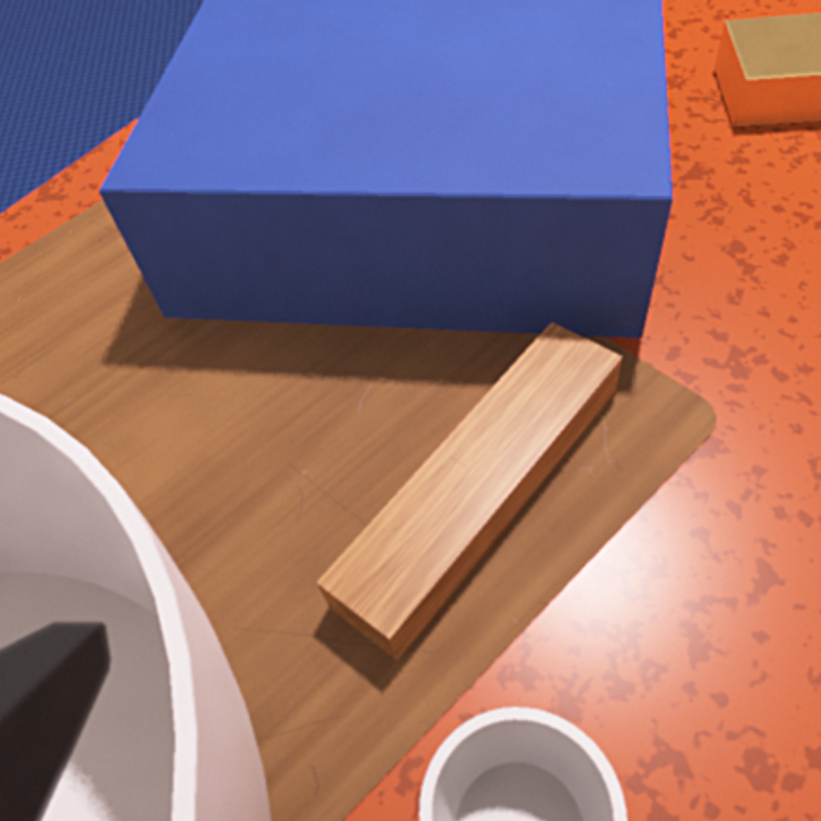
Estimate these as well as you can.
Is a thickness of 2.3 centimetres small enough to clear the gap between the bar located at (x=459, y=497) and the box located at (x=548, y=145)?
no
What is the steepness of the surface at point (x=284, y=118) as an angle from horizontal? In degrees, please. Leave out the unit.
0
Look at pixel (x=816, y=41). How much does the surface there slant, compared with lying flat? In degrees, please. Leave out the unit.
0
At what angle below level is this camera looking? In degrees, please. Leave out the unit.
53
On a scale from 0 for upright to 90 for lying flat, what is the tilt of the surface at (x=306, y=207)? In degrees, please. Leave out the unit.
0
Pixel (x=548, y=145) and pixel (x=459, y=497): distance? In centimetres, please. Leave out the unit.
12.3
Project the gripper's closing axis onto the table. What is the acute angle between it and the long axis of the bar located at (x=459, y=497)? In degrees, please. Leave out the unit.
51
